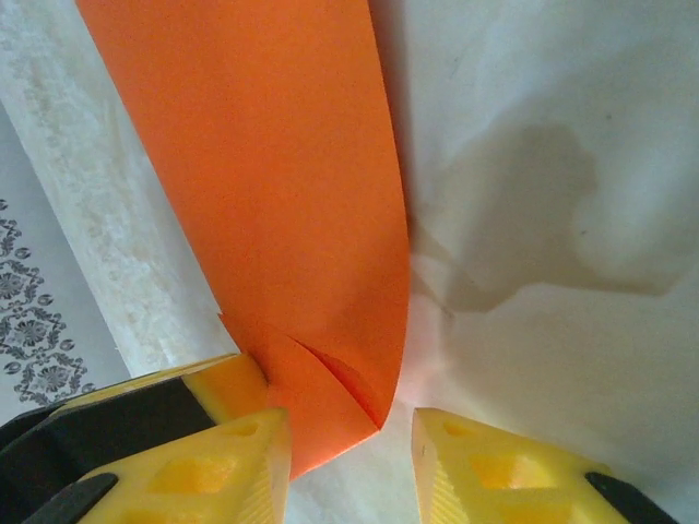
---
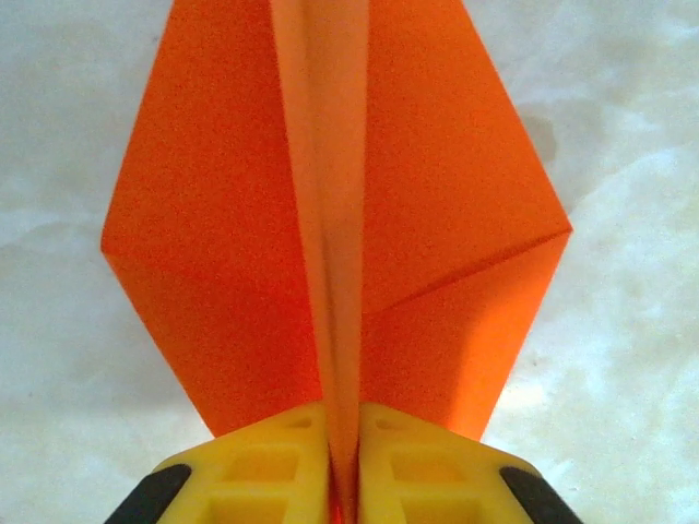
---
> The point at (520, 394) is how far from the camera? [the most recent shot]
0.120 m
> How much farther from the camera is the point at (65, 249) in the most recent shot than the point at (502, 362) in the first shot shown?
0.025 m
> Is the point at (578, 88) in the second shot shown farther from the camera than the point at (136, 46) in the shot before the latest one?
no
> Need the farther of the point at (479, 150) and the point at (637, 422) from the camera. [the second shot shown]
the point at (637, 422)
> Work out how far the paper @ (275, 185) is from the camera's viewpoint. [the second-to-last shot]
0.108 m
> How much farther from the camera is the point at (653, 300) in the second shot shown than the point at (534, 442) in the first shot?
0.046 m
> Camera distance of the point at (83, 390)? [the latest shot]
0.107 m
